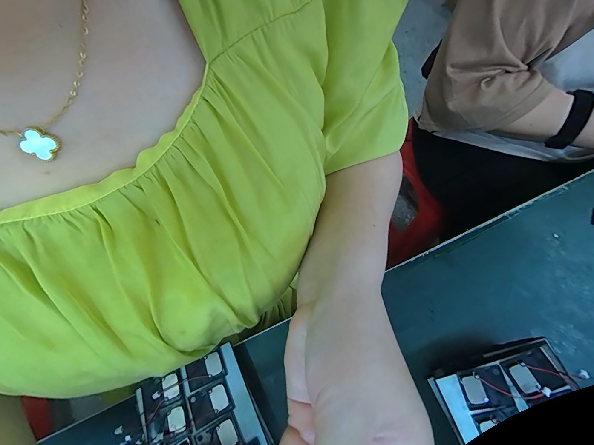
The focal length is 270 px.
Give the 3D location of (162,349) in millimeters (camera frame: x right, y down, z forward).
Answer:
(-76, 72, 154)

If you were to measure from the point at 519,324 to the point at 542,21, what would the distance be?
351mm

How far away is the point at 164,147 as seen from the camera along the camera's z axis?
5.05 inches

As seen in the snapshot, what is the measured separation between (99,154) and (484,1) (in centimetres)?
44.7

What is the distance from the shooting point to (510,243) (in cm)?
30.1

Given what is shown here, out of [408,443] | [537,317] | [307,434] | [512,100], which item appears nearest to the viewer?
[408,443]

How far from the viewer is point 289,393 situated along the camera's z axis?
0.150 m

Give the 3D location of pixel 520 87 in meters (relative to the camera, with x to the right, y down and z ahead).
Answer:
(0.298, -0.181, 0.365)

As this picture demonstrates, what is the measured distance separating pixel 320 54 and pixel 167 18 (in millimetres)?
75

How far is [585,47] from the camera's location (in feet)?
1.158

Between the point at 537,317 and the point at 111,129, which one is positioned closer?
the point at 111,129

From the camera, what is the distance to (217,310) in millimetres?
158

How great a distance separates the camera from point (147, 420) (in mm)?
212

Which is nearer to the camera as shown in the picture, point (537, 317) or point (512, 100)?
point (537, 317)

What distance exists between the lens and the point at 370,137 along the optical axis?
22.9 cm

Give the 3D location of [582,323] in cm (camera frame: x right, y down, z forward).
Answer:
(27.4, 9.7, 26.3)

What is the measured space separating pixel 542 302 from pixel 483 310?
6.0 centimetres

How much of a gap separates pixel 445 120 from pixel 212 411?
19.35 inches

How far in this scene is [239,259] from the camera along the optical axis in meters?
0.154

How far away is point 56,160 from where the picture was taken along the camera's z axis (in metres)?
0.128

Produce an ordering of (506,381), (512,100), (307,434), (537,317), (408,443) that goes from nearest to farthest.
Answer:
(408,443), (307,434), (506,381), (537,317), (512,100)

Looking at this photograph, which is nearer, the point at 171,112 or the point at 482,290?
the point at 171,112
